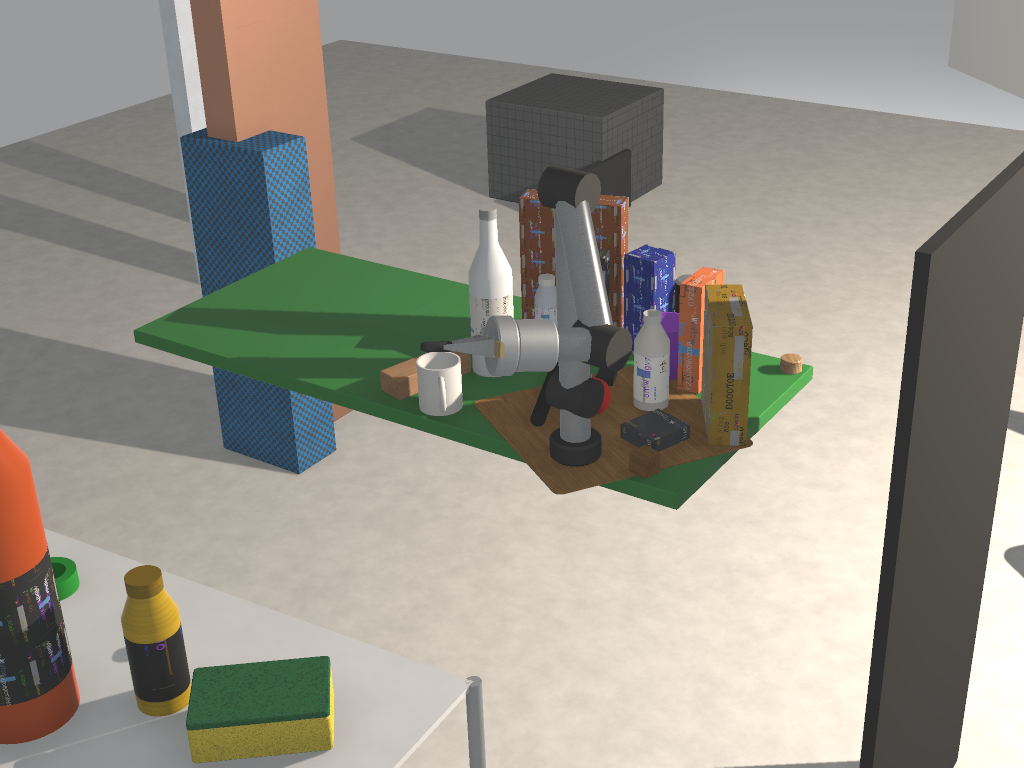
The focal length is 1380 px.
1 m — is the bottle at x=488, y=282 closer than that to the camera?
no
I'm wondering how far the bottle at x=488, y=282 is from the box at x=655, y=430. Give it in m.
0.40
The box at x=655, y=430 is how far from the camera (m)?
2.19
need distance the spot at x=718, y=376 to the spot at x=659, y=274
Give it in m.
0.34
